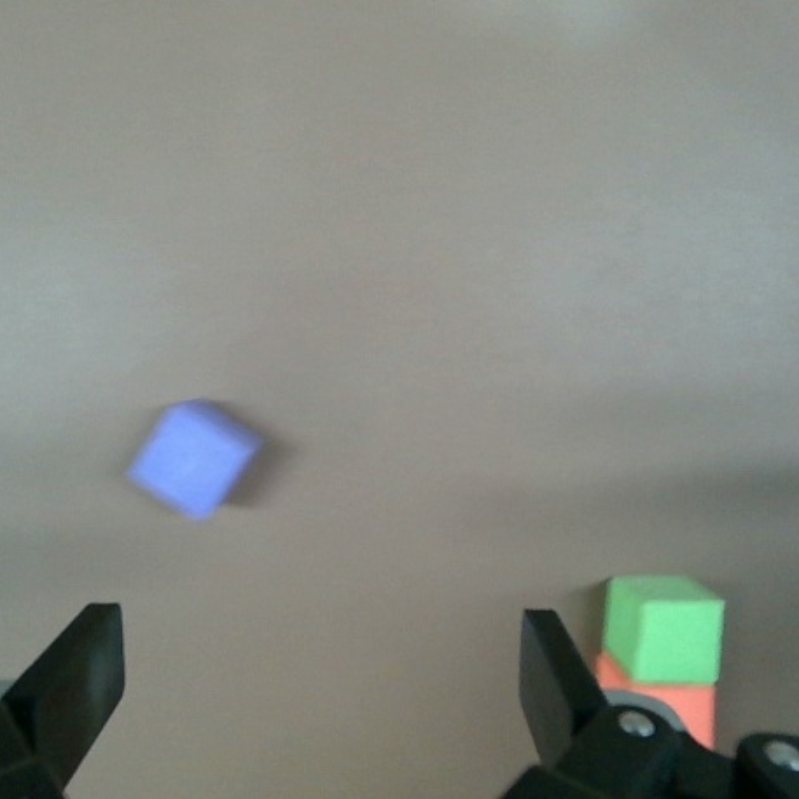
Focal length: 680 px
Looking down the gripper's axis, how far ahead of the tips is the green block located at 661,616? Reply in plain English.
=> Projected onto the approach axis, the distance from the fingertips to the green block located at 661,616 comes to 29.4 cm.
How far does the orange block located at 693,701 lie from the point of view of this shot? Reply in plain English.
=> The orange block located at 693,701 is at a depth of 47.4 cm.
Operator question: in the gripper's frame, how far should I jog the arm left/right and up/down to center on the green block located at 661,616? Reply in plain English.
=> In the gripper's own frame, pointing the fingers straight at the green block located at 661,616 calls for a shift of 21.5 cm right and 12.3 cm down.
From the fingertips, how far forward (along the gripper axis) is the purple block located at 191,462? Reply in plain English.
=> The forward offset of the purple block located at 191,462 from the gripper's fingertips along the tool axis is 29.7 cm.
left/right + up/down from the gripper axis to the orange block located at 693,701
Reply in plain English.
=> To line the gripper up with the orange block located at 693,701 in its own frame, it should move 24.1 cm right and 18.7 cm down.
